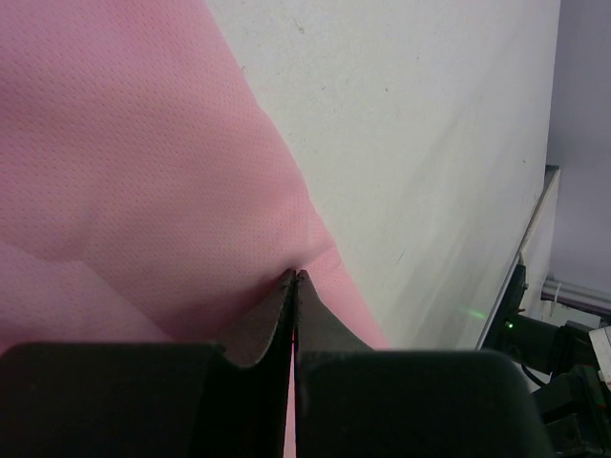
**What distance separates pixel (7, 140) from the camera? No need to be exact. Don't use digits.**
Seventy-one millimetres

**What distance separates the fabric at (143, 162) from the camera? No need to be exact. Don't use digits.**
Ninety-two millimetres

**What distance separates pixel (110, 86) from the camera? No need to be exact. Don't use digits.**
Eighty-two millimetres

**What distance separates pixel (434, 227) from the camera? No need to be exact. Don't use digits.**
Two hundred sixty millimetres

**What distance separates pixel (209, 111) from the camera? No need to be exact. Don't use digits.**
One hundred three millimetres

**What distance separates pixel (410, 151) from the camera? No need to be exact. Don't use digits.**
Two hundred eight millimetres

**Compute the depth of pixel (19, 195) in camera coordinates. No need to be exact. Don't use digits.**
Seventy-three millimetres

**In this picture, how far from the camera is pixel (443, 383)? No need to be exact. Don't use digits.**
Thirty-two millimetres

